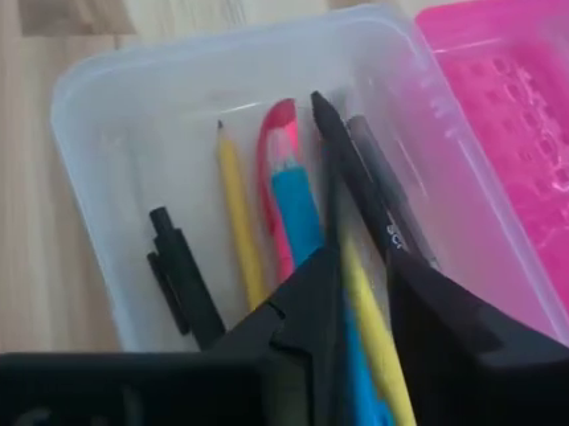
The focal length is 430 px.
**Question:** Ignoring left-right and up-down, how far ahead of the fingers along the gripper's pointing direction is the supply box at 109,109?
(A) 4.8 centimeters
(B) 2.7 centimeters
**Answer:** (A)

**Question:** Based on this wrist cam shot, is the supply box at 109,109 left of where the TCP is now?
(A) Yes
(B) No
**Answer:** (A)

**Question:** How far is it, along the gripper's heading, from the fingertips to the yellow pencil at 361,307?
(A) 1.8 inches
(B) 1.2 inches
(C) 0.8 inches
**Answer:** (B)

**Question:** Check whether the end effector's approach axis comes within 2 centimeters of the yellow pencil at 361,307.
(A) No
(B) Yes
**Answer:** (A)

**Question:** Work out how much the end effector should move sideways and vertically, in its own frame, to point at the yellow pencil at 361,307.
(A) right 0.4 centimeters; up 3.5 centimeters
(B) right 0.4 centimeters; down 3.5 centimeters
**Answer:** (B)

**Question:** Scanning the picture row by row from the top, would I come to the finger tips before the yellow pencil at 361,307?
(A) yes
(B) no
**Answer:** (A)

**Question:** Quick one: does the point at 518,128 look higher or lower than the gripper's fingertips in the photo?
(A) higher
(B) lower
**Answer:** (A)

